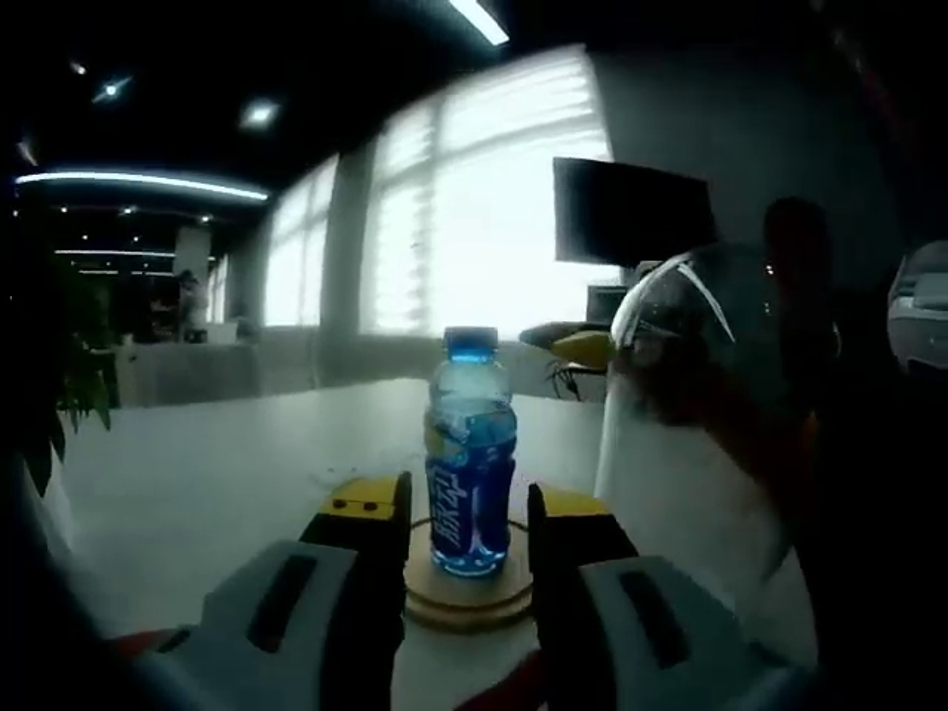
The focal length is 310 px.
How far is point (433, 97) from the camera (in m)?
1.863
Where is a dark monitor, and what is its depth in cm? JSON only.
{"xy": [630, 215], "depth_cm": 91.9}
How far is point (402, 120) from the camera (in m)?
2.039
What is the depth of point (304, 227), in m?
2.747
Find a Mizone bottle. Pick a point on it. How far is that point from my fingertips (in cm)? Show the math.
Where the fingertips would meet: pixel (475, 465), depth ~ 12.4 cm
Mizone bottle: pixel (473, 452), depth ~ 20.5 cm
Forward = object depth - fingertip depth = 20.5 - 12.4 = 8.1 cm
Right of the fingertips ~ -0.3 cm
Down from the fingertips ~ 2.3 cm
Straight-line distance = sqrt(forward**2 + right**2 + down**2) = sqrt(8.1**2 + (-0.3)**2 + 2.3**2) = 8.4 cm
